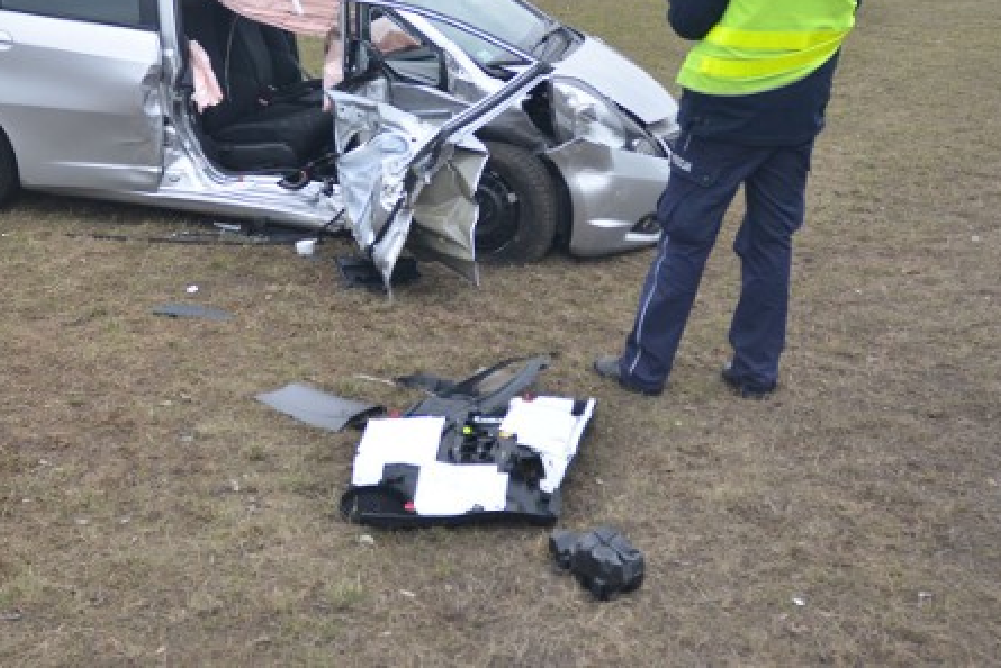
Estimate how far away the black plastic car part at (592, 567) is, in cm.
331.5
